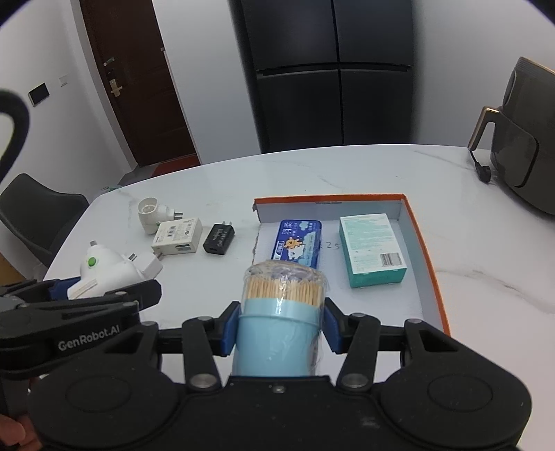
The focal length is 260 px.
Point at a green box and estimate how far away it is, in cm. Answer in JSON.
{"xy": [373, 250], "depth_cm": 30.8}
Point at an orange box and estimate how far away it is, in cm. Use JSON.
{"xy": [421, 243], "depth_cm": 29.0}
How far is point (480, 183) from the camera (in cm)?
41.9
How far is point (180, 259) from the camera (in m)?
0.394
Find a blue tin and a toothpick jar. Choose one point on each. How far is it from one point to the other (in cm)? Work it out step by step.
Blue tin: at (299, 243), depth ≈ 33.2 cm
Toothpick jar: at (283, 305), depth ≈ 11.3 cm
Offset across the image ≈ 3.8 cm
Depth offset = 33.2 - 11.3 = 21.9 cm
Distance = √(offset across the image² + depth offset²) = √(3.8² + 21.9²) = 22.2 cm
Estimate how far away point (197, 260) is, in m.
0.386
